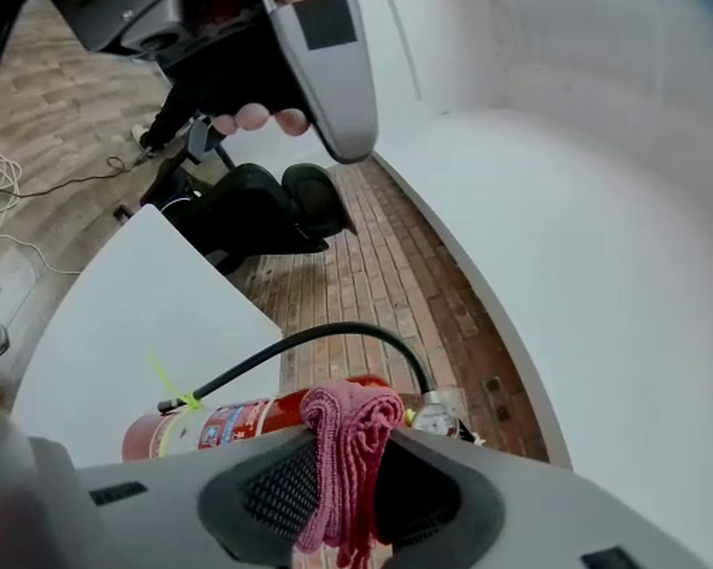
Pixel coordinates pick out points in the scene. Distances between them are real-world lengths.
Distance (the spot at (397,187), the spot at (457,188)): 57.0 cm
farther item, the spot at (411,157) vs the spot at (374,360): the spot at (411,157)
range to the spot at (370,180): 156.4 cm
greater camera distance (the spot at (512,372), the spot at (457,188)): the spot at (457,188)
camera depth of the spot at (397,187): 134.3 cm
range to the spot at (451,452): 6.2 cm
